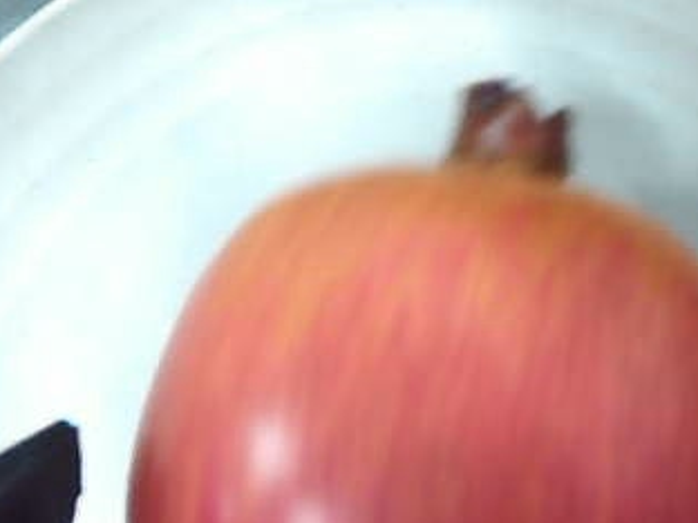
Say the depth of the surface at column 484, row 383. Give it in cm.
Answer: 9.2
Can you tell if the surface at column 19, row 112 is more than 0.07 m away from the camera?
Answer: Yes
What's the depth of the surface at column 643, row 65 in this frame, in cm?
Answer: 16.4
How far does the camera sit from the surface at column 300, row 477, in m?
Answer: 0.091
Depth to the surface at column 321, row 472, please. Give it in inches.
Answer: 3.6
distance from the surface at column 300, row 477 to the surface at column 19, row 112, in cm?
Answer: 10.5
